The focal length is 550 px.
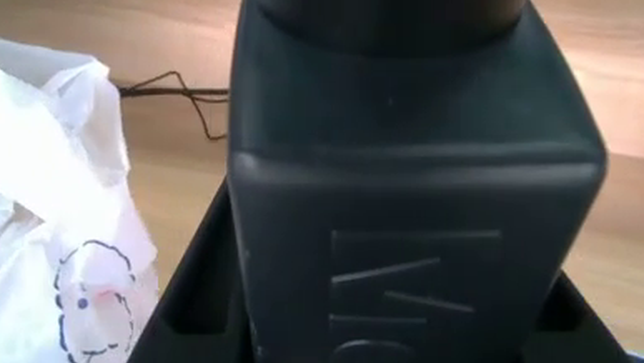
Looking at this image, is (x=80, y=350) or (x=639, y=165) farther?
(x=639, y=165)

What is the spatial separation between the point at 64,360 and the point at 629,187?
39.5 cm

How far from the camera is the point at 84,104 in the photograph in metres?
0.319

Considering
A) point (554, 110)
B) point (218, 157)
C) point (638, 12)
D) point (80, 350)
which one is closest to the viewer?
point (554, 110)

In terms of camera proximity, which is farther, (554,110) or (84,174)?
(84,174)

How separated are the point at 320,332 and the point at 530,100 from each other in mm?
36

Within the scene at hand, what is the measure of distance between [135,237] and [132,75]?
360 millimetres

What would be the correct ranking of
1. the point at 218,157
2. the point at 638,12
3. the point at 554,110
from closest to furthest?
1. the point at 554,110
2. the point at 638,12
3. the point at 218,157

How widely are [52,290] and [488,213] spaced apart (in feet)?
0.766

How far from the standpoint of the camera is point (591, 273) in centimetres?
33.4

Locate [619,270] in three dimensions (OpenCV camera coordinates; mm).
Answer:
(184, 55, 336)

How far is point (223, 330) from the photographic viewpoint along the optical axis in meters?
0.081

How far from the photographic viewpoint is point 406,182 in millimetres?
51

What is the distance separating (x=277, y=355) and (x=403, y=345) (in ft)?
0.054

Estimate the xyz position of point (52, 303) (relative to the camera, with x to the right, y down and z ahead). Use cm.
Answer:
(-11.7, 5.3, 23.5)

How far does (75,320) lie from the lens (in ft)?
0.774

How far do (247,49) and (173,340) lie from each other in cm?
4.2

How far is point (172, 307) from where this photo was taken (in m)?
0.082

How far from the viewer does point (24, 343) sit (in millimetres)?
225

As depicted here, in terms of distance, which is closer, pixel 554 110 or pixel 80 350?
pixel 554 110

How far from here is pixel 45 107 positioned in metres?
0.296

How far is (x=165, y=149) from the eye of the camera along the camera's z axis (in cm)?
48.1

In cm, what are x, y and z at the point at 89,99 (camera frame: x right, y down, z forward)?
(-13.9, -4.9, 32.4)
